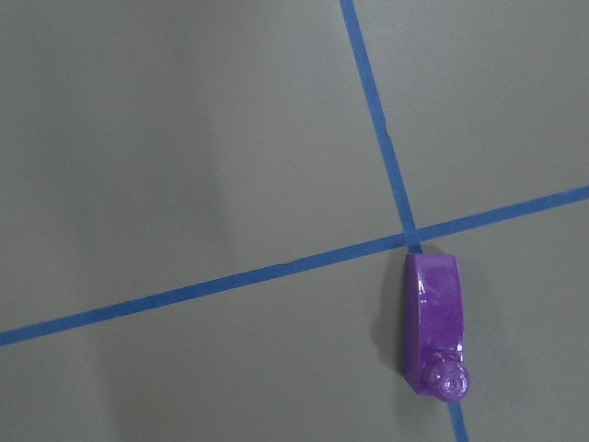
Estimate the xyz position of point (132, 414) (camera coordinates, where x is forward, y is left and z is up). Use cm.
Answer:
(32.6, 12.3, -14.6)

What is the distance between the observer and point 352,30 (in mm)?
332

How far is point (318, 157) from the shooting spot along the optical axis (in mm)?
330

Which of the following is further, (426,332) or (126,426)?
(126,426)

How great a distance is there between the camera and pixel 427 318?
29.2 centimetres

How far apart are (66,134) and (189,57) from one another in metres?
0.112

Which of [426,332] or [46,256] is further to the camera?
[46,256]

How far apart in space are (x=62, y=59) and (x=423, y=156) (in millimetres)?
291

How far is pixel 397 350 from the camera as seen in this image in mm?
326

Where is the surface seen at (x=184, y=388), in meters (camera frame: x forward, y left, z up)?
(0.326, 0.084, -0.125)

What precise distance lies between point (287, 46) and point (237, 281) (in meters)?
0.185

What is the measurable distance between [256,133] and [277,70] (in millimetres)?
52

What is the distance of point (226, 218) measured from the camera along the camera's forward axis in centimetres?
32.9

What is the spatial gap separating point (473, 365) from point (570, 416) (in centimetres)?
8.5

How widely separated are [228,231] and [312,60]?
0.148 metres

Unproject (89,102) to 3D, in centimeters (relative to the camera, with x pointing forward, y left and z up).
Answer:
(33.2, 15.9, 9.4)

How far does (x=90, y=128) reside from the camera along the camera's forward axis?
33.1 centimetres

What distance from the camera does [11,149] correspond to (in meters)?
0.331

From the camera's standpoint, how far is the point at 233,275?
327 mm

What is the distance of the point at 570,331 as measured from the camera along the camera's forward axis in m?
0.326
